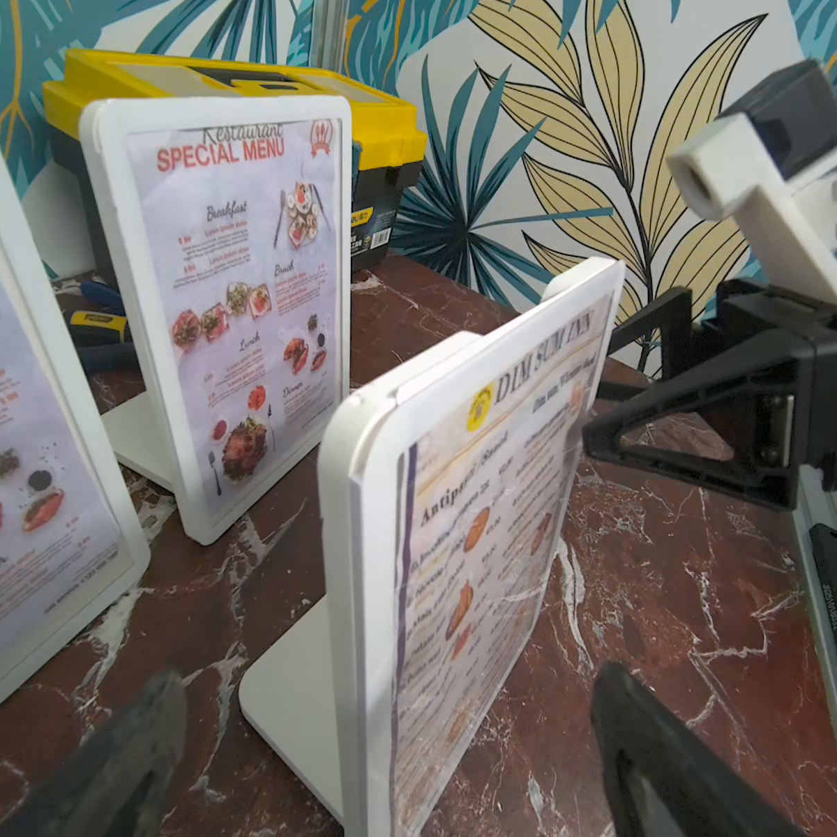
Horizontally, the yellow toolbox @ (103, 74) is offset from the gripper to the left.
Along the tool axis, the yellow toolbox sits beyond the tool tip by 34.8 centimetres.
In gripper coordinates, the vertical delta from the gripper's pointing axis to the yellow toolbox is 14.3 centimetres up.
